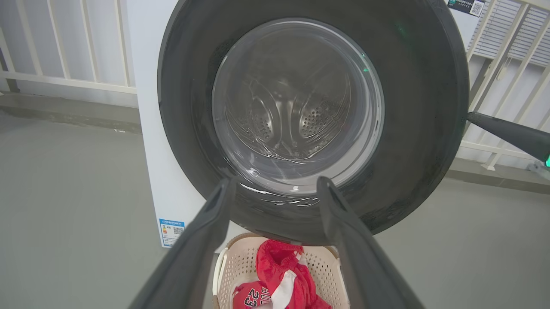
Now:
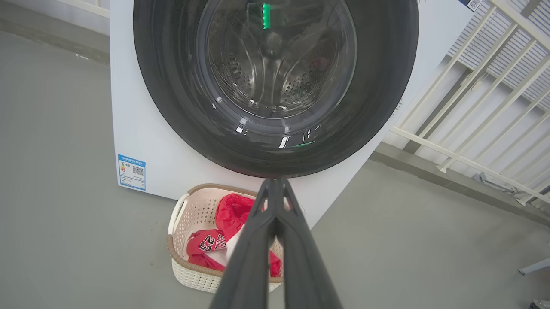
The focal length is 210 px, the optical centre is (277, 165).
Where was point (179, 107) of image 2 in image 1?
[207, 168]
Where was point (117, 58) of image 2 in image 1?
[148, 137]
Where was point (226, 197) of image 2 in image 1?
[263, 244]
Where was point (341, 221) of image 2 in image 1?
[389, 248]
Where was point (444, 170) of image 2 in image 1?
[492, 167]
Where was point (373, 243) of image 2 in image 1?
[431, 268]
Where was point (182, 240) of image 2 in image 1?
[227, 296]
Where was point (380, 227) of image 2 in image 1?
[435, 248]
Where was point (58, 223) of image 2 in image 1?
[113, 293]
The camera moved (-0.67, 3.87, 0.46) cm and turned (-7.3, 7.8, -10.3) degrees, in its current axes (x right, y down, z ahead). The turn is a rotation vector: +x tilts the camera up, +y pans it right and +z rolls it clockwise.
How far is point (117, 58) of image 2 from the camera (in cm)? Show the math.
In image 1: (148, 137)
Lens distortion: too large to triangulate
Depth by eye ≈ 39.9 cm
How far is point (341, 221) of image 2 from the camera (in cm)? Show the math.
In image 1: (389, 248)
Lens distortion: small
With the camera's turn undone = (389, 248) rotated by (7.3, -7.8, 10.3) degrees = (338, 229)
Parallax in y = 229 - 221 = 8 px, too small to triangulate
Depth by eye ≈ 89.7 cm
